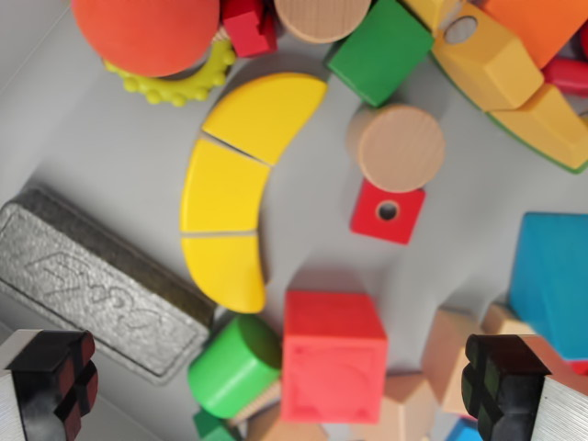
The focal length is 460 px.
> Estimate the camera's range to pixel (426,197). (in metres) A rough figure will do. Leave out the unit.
0.28
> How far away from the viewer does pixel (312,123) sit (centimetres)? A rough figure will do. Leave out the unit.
26
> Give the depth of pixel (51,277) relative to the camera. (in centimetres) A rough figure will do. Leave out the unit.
25
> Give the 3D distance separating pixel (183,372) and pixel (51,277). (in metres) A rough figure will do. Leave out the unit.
0.10
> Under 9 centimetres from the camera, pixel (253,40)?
No
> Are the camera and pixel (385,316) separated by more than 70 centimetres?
No
